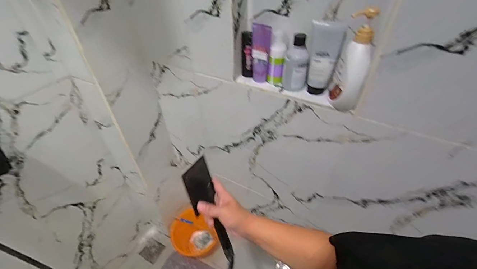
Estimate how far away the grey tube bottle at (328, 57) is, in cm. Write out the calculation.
Edge pixels: (330, 20), (319, 94)
Physical size ≈ 18.6 cm
Size in pixels = sqrt((330 - 319)^2 + (94 - 20)^2) = 75 px
Focal length ≈ 230 px
Distance from the camera = focal length * physical size / size in pixels = 230 * 18.6 / 75 = 57.0 cm
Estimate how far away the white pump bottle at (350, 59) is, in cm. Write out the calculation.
Edge pixels: (372, 7), (339, 111)
Physical size ≈ 24.4 cm
Size in pixels = sqrt((372 - 339)^2 + (111 - 7)^2) = 109 px
Distance from the camera = focal length * physical size / size in pixels = 230 * 24.4 / 109 = 51.5 cm
